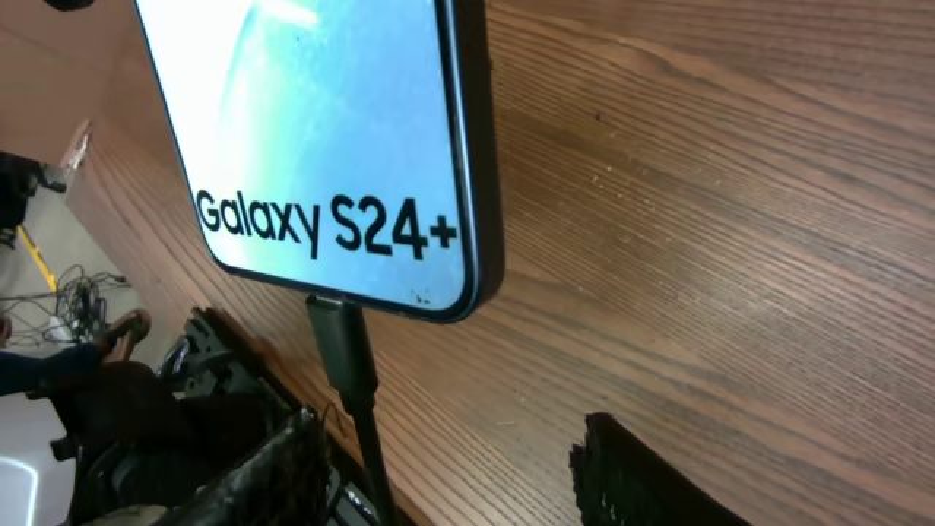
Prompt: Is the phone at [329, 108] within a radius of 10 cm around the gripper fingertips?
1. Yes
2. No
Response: 1

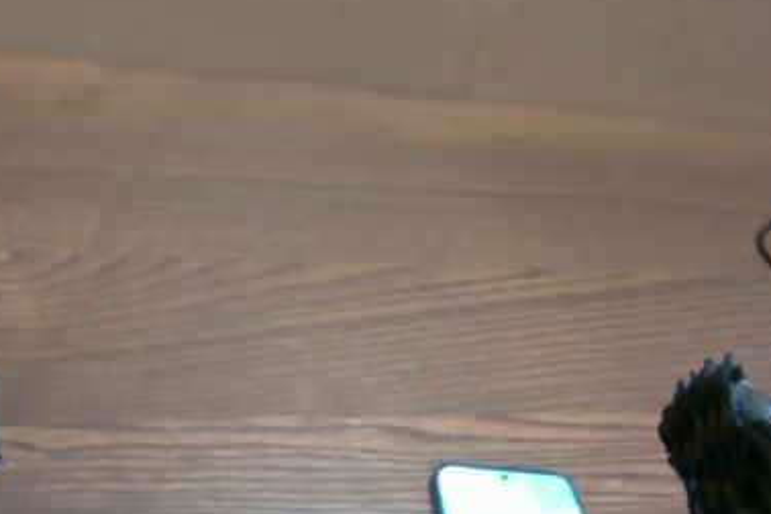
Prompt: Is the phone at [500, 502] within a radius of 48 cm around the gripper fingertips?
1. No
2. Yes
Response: 2

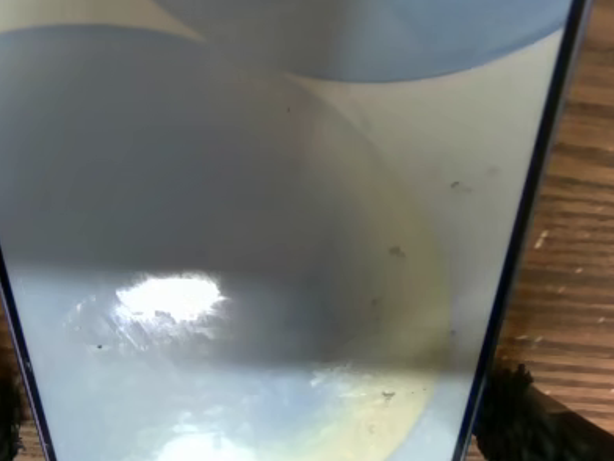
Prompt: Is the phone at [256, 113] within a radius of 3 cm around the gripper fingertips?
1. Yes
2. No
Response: 2

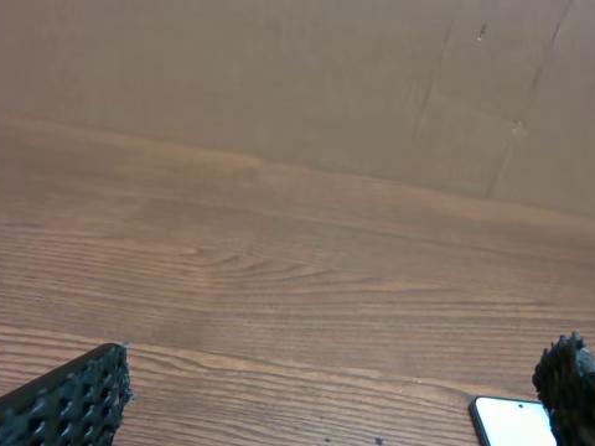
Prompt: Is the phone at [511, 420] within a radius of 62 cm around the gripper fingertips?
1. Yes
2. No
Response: 1

